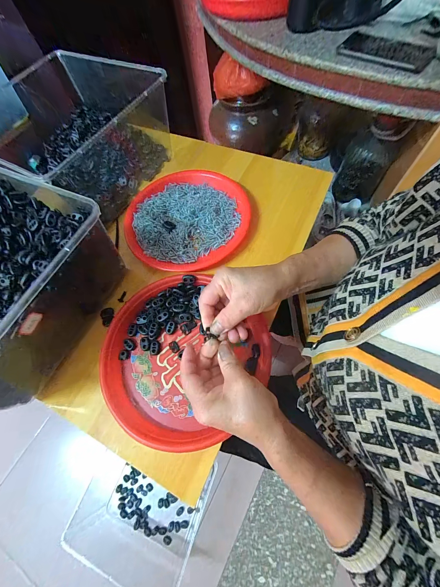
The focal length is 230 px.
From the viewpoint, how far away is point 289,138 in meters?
1.15

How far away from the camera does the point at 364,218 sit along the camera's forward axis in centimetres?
33.4

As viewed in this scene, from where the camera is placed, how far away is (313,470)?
0.721 feet

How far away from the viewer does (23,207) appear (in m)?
0.36

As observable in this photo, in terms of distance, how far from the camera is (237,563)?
0.64 metres

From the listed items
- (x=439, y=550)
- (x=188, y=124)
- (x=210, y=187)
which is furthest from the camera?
(x=188, y=124)

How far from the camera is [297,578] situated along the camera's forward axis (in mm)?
612

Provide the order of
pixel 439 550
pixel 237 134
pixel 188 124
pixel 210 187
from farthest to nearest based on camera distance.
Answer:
pixel 188 124
pixel 237 134
pixel 210 187
pixel 439 550

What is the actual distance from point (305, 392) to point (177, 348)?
0.20 meters

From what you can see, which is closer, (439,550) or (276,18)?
(439,550)

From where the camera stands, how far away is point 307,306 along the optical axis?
45.5cm

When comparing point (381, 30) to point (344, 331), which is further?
point (381, 30)

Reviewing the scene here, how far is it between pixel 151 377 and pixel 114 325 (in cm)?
9.7

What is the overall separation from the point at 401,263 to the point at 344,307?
0.06 m

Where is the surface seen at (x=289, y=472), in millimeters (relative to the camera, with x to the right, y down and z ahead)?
(63, 164, 215)

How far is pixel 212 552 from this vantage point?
25.70 inches

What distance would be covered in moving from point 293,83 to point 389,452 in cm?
73.4

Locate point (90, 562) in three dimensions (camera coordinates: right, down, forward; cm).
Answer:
(-31.1, 64.5, 56.2)

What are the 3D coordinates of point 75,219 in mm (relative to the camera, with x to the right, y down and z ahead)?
(-194, -99, 314)

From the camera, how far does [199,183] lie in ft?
1.58

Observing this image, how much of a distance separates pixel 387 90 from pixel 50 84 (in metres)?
0.70

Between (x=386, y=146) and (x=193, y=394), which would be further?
(x=386, y=146)

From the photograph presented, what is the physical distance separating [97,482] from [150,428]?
0.69 m
